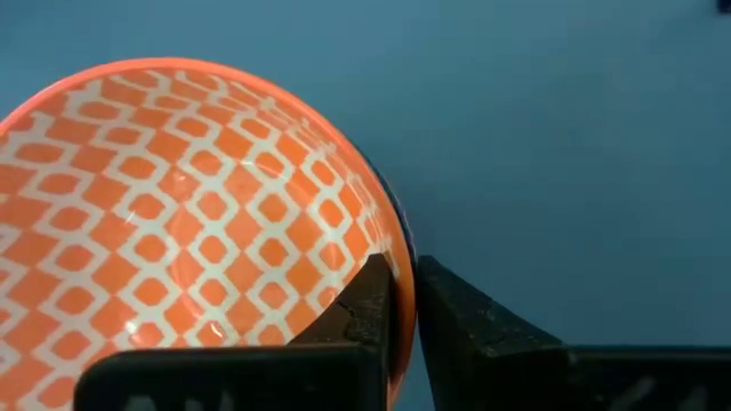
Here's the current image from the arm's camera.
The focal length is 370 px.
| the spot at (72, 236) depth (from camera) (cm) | 12.5 |
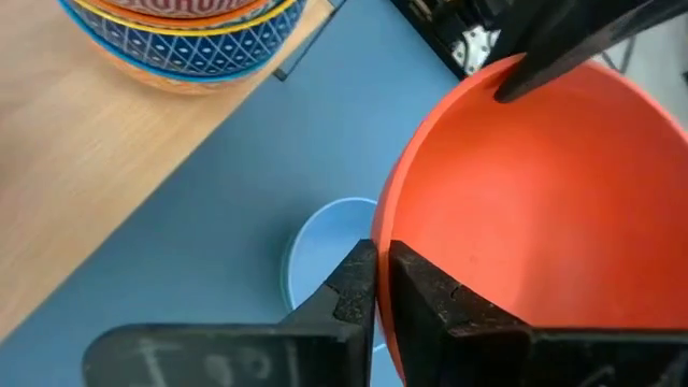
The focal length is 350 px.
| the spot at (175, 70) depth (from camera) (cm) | 17.0 |
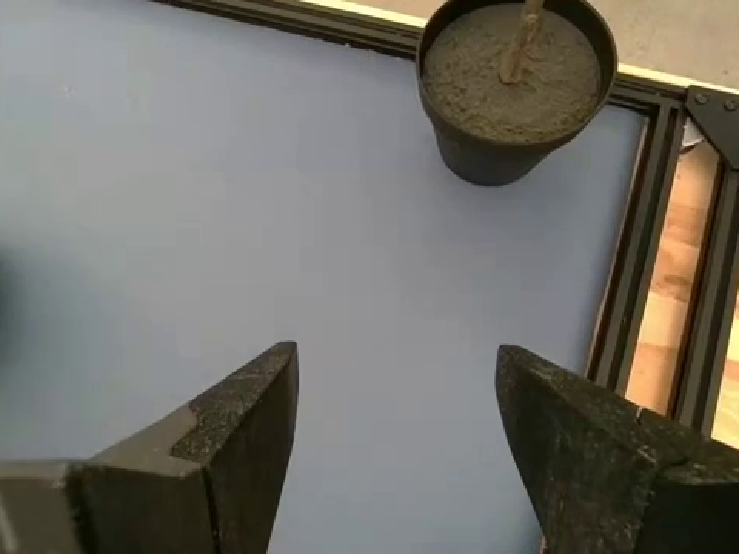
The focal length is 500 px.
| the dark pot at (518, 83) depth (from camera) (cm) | 32.0 |
